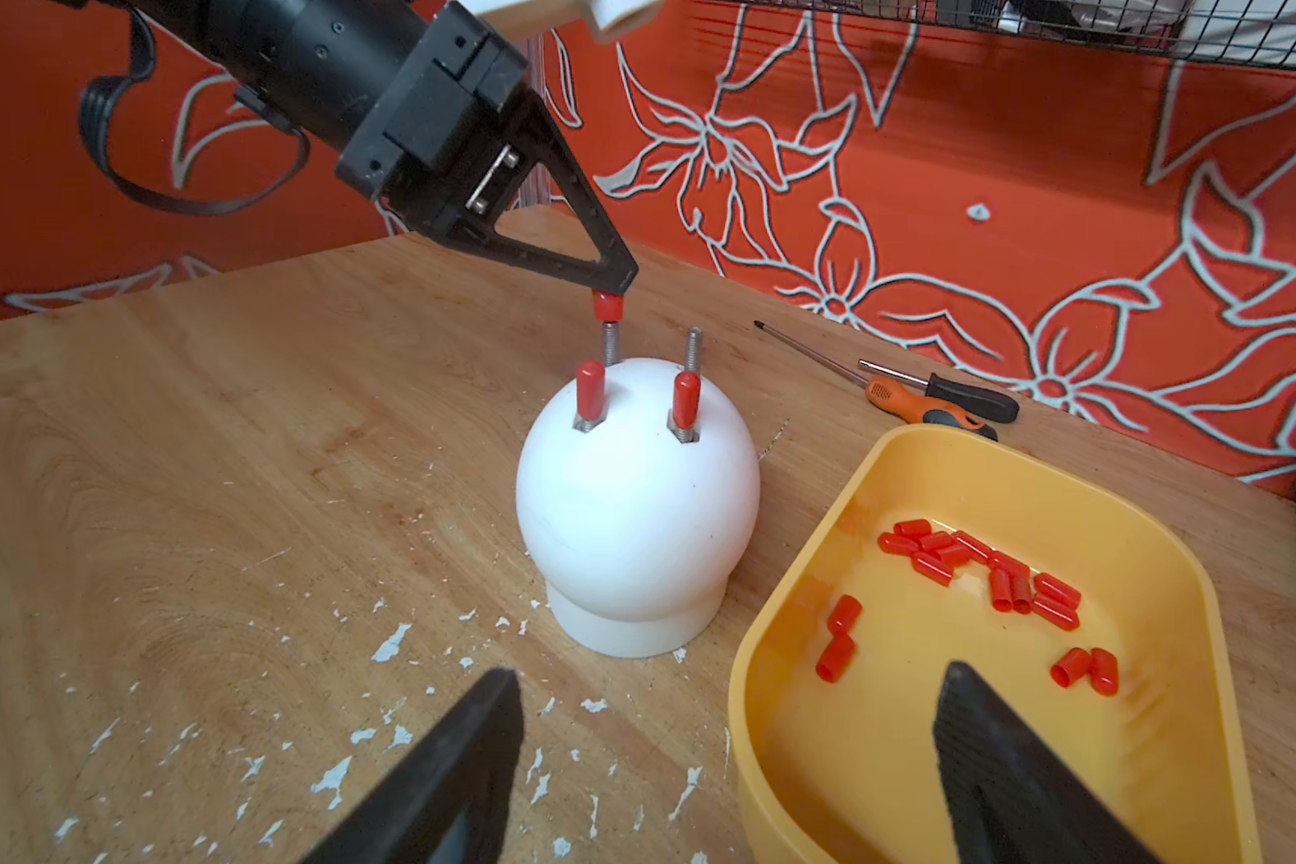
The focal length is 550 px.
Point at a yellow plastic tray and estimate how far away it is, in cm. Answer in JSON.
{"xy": [841, 794], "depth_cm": 23.1}
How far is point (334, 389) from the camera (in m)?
0.423
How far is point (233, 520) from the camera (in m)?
0.313
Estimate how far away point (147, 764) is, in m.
0.216
